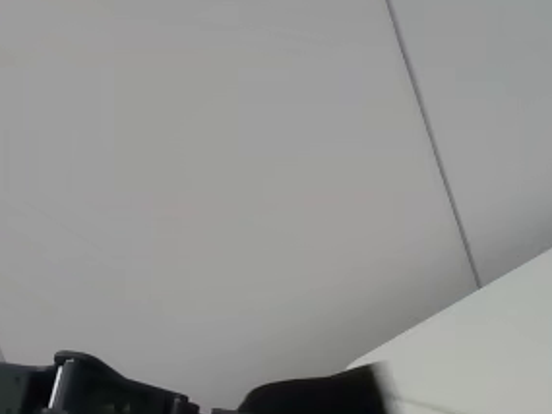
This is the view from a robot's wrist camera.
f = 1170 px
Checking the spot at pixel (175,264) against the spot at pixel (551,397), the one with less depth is the spot at pixel (551,397).
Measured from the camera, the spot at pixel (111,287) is 867 millimeters away.
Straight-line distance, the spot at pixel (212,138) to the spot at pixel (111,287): 136 millimeters.
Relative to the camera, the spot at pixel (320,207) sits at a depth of 935 millimeters.
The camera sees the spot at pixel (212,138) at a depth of 892 millimeters.
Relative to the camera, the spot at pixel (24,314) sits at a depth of 842 millimeters.
